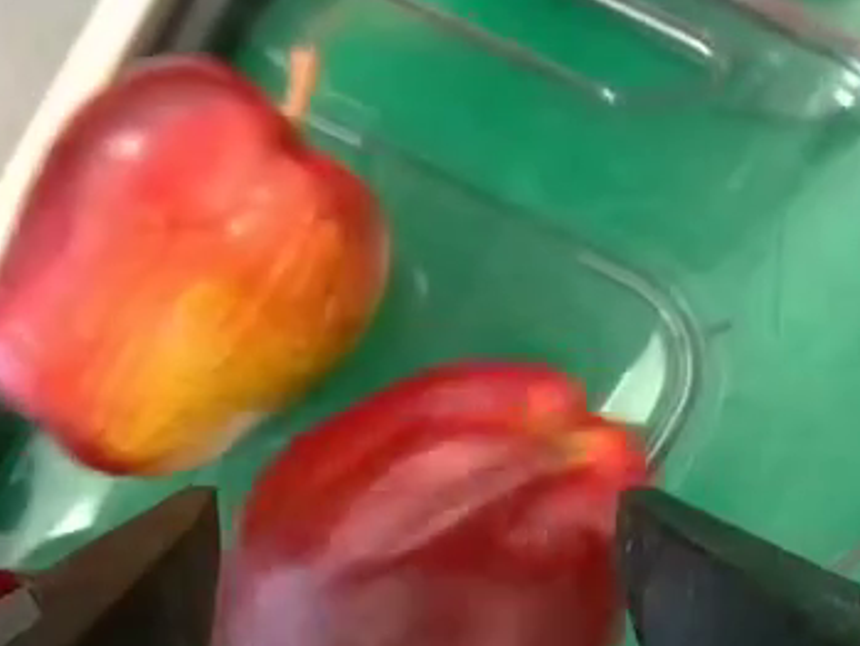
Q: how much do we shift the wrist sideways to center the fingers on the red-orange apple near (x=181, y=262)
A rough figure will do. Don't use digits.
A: Left forty millimetres
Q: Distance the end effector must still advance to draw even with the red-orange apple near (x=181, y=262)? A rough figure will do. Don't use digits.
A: Forty millimetres
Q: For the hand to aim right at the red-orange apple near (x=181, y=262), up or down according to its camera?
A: Up
